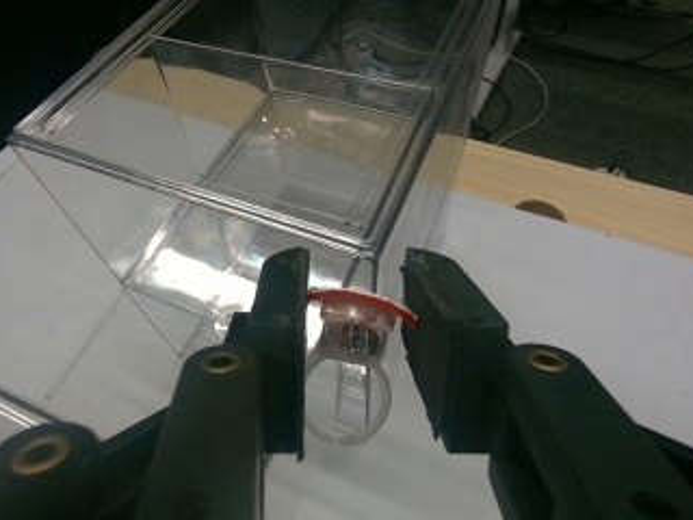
A straight line from the surface at (507, 139) to the surface at (538, 68) would be 38.4 cm long.
The image puts the surface at (358, 492) at a depth of 30.1 cm.
Measured point to point, the surface at (633, 165) and the surface at (529, 306) are 122.0 cm apart.
